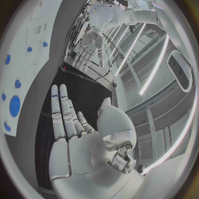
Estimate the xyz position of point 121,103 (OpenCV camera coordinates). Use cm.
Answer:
(91.4, 14.3, 204.3)

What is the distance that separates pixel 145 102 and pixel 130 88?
1509 millimetres

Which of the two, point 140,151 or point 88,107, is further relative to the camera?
point 140,151

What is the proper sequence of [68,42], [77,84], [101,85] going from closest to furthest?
1. [68,42]
2. [77,84]
3. [101,85]

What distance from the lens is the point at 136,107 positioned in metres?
1.639

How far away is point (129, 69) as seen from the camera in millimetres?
2848

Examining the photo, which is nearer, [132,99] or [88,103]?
[88,103]

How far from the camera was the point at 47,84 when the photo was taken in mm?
383

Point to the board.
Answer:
(25, 46)

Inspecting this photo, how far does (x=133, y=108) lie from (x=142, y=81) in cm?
152.4

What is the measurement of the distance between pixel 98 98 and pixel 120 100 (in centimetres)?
124.0

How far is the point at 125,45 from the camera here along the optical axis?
3324 mm

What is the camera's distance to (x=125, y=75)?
10.196 feet

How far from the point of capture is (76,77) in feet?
3.262

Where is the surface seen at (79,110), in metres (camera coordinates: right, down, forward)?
(-0.304, 0.146, 0.903)

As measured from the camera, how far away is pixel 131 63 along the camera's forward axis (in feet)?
8.809

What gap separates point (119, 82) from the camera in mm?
2736

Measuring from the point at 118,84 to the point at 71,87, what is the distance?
2.160 meters
